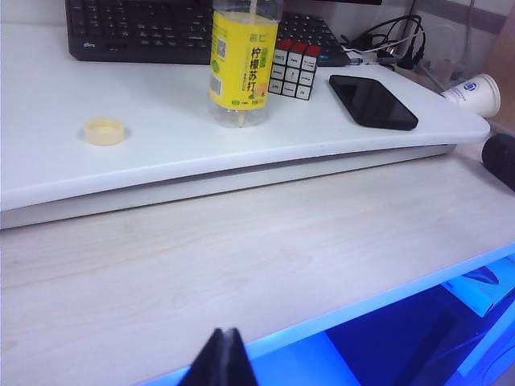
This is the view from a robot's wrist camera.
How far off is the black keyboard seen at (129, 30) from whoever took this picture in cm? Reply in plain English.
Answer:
About 52.1 cm from the camera.
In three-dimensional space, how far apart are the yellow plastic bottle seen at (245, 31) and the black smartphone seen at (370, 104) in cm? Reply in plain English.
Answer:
About 21.2 cm, straight-line.
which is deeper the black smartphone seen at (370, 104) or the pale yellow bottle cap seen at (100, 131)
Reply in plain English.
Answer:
It would be the black smartphone.
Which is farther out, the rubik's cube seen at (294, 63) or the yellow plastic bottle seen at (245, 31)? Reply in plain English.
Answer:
the rubik's cube
